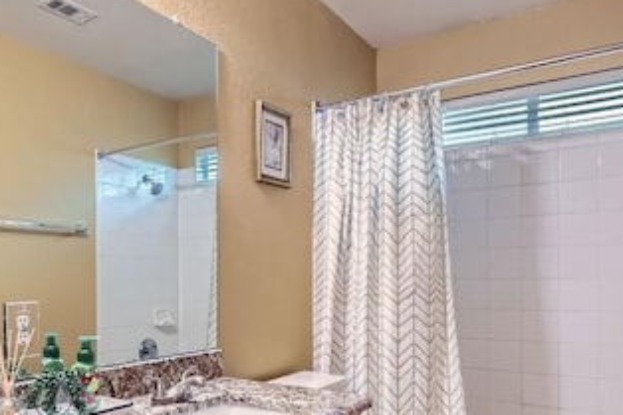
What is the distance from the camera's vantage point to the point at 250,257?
2184 mm

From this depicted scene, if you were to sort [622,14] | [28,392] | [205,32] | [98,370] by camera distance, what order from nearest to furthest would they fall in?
[28,392]
[98,370]
[205,32]
[622,14]

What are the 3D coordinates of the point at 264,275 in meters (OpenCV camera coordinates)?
(-0.19, 0.27, 2.25)

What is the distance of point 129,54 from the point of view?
1724 millimetres

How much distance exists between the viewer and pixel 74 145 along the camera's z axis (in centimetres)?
151

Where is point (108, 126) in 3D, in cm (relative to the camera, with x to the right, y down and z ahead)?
(-58, -23, 163)

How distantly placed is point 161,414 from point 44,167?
70cm

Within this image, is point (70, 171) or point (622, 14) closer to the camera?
point (70, 171)

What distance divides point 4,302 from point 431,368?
5.52 ft

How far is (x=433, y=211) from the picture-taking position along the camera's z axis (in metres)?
2.43

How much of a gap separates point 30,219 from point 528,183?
8.03 feet

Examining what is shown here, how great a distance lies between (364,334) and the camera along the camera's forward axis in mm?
2442

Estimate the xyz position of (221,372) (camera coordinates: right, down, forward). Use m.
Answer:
(-0.32, 0.58, 1.98)

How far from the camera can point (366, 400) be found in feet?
5.53

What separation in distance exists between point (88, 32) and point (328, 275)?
4.50 feet

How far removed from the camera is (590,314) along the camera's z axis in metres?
2.92

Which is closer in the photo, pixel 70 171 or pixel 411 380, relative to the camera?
pixel 70 171

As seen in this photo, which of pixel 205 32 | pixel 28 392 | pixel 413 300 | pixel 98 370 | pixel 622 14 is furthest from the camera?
pixel 622 14

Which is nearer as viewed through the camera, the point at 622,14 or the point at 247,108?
the point at 247,108

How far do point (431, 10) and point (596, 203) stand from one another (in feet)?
3.82

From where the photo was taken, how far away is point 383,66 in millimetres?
3335

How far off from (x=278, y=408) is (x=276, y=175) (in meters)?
1.02

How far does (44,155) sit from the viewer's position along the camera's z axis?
1425mm
